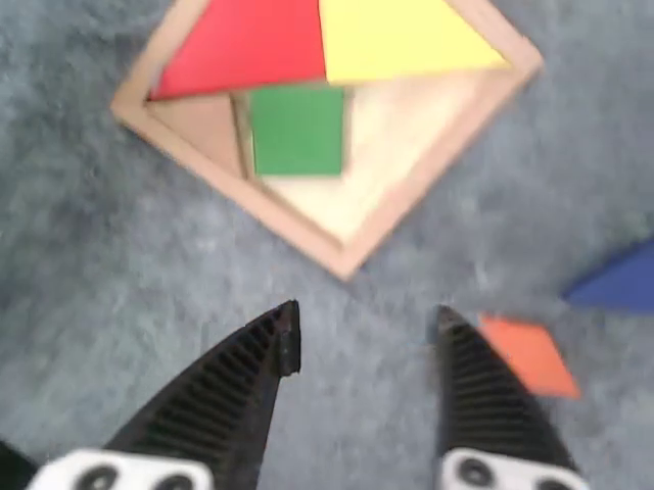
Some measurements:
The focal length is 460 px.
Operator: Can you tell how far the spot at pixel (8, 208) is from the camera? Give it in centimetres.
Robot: About 20.1 cm from the camera.
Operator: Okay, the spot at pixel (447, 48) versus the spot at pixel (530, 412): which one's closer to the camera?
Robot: The spot at pixel (530, 412) sits closer.
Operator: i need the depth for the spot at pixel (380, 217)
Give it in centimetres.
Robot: I'd say 19.9 cm.
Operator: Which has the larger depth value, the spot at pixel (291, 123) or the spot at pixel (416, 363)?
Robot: The spot at pixel (416, 363).
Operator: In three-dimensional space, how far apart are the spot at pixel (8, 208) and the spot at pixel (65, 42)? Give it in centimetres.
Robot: Close to 7.6 cm.
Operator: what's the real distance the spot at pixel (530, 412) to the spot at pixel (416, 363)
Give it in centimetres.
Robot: Roughly 14.6 cm.
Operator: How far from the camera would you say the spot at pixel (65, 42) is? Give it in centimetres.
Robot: 17.9 cm.
